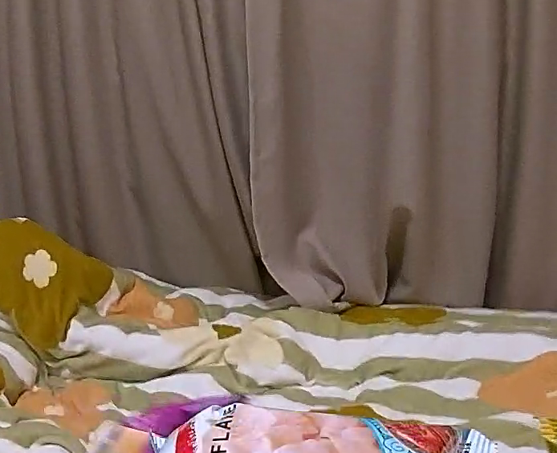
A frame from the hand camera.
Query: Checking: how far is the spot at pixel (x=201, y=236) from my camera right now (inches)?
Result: Estimated at 60.5 inches.
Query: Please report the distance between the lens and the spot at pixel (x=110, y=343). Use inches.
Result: Close to 44.2 inches.
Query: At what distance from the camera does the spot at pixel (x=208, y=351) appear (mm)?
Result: It's about 1122 millimetres away.
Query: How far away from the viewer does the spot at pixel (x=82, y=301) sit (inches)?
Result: Around 46.4 inches.
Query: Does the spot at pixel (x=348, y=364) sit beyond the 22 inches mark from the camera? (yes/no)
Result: yes
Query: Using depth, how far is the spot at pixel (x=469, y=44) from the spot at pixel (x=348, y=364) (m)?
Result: Roughly 0.771 metres in a straight line.
